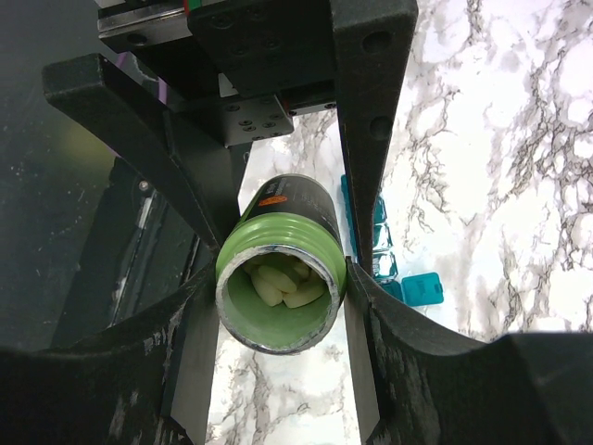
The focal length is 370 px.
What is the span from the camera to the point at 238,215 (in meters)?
0.189

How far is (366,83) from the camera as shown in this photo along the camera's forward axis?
10.7 centimetres

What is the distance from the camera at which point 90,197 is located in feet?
1.406

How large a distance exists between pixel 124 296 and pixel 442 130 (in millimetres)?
400

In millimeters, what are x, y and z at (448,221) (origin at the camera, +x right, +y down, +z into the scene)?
(159, -4, 386)

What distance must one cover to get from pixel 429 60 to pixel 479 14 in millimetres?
88

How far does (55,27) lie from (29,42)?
0.132 feet

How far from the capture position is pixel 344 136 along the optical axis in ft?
0.411

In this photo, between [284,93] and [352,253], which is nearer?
[284,93]

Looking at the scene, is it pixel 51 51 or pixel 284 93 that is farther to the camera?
pixel 51 51

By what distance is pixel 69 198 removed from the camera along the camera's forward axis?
1.413ft

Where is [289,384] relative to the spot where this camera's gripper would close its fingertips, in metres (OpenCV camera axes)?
(-0.003, 0.141, 0.216)

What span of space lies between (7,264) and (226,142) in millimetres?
393

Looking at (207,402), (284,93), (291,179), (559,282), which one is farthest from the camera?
(559,282)

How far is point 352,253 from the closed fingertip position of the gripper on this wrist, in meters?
0.248

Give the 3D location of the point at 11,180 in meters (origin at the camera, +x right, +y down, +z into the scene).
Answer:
(-0.356, -0.055, 0.445)

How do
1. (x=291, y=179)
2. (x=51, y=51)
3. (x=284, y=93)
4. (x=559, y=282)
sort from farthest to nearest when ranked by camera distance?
(x=51, y=51) > (x=559, y=282) > (x=291, y=179) > (x=284, y=93)

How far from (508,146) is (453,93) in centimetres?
8.6

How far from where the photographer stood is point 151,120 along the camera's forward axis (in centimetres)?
12.2

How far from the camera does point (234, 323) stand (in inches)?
4.95

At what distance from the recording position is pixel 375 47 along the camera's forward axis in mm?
96

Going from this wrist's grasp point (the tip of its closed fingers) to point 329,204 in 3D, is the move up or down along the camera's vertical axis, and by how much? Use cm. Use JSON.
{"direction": "up", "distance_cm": 2.9}

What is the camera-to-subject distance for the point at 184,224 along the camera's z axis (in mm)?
415

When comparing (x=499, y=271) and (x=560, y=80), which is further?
(x=560, y=80)

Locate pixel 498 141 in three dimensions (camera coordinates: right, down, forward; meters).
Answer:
(0.220, -0.092, 0.400)

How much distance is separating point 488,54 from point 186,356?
47.6 centimetres

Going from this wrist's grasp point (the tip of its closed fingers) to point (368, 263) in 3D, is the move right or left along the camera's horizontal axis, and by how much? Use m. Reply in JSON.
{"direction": "right", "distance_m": 0.038}
